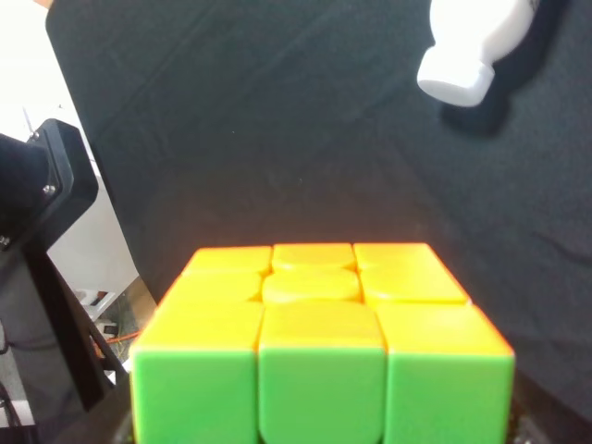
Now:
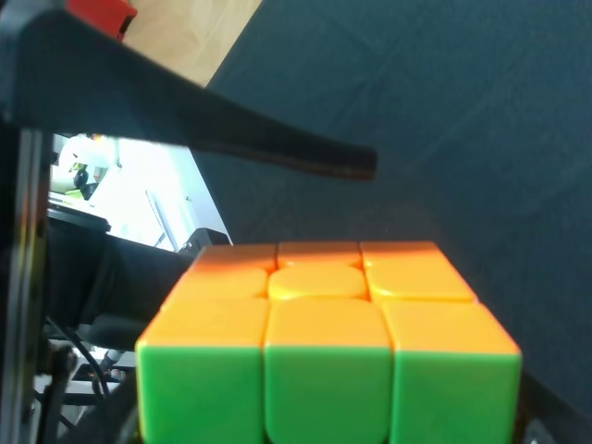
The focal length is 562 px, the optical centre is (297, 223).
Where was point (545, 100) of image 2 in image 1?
[379, 21]
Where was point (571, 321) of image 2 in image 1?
[370, 220]
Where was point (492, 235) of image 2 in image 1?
[320, 143]
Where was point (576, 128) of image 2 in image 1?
[400, 49]
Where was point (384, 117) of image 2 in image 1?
[242, 24]
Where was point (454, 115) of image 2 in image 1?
[303, 27]
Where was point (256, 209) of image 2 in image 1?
[113, 106]
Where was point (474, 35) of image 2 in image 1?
out of view
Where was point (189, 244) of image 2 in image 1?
[36, 134]
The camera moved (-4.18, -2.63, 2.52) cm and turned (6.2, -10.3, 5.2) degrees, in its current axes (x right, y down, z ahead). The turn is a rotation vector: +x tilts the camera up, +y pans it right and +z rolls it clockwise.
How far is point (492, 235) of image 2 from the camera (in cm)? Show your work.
Match in image 1: (320, 143)
Lens distortion: small
Corrected for the turn = (320, 143) rotated by (-6.2, 10.3, -5.2) degrees = (418, 197)
Disparity in x = 418 - 492 = -74 px
Pixels from centre = 418 - 297 = 121 px
Depth = (focal length · move right - pixels from centre · move ahead) / disparity = (562 · (-4.18) - 121 · 2.52) / (-74) = (-2349.16 - 304.92) / (-74) = -2654.08 / (-74) = 35.9 cm
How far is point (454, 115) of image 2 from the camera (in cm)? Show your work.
Match in image 1: (303, 27)
Lens distortion: small
Corrected for the turn = (303, 27) rotated by (-6.2, 10.3, -5.2) degrees = (389, 86)
Disparity in x = 389 - 454 = -65 px
Pixels from centre = 389 - 297 = 92 px
Depth = (focal length · move right - pixels from centre · move ahead) / disparity = (562 · (-4.18) - 92 · 2.52) / (-65) = (-2349.16 - 231.84) / (-65) = -2581 / (-65) = 39.7 cm
